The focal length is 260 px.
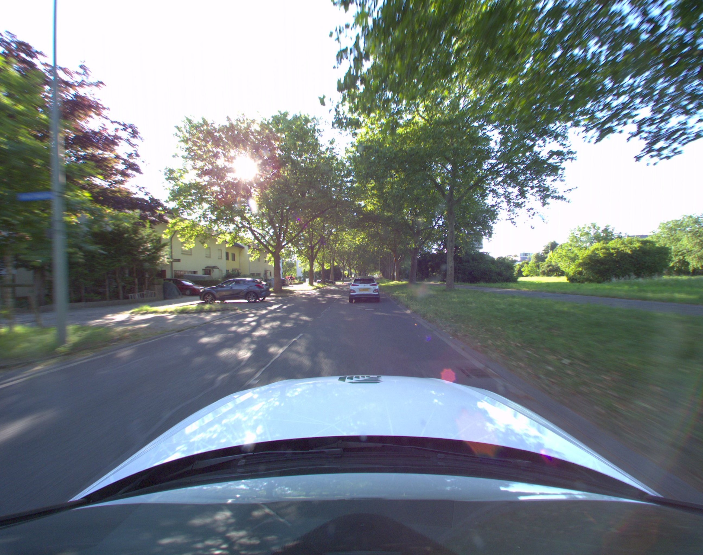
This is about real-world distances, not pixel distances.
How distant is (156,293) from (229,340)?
644 inches

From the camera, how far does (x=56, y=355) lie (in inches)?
201

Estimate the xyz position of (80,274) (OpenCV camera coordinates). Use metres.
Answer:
(-14.00, -0.09, 13.32)

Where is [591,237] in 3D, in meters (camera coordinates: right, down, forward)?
(53.66, -8.68, 60.07)

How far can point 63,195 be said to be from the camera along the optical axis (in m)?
5.46

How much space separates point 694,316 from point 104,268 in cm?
2307

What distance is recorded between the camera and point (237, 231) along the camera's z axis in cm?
2477

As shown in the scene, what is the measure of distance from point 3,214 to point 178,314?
21.4ft

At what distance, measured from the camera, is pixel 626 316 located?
659 centimetres

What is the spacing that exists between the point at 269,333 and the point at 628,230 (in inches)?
3175

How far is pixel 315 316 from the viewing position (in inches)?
409

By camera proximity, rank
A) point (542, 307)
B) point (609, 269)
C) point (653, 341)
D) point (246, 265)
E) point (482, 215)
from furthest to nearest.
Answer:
1. point (246, 265)
2. point (609, 269)
3. point (482, 215)
4. point (542, 307)
5. point (653, 341)

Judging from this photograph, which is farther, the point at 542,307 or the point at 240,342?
the point at 542,307

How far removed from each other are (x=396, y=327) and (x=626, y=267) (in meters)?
41.0

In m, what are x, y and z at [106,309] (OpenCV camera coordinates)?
(-13.08, 1.74, 13.79)

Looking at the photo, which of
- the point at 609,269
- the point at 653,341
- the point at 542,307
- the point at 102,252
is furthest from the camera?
the point at 609,269

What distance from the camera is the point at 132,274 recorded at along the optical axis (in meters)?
18.4

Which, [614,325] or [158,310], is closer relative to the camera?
[614,325]

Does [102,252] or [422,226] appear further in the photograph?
[422,226]

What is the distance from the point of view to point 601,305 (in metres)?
8.38

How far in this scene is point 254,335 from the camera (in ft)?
23.1

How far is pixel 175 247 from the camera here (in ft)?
90.0

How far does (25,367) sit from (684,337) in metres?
11.4
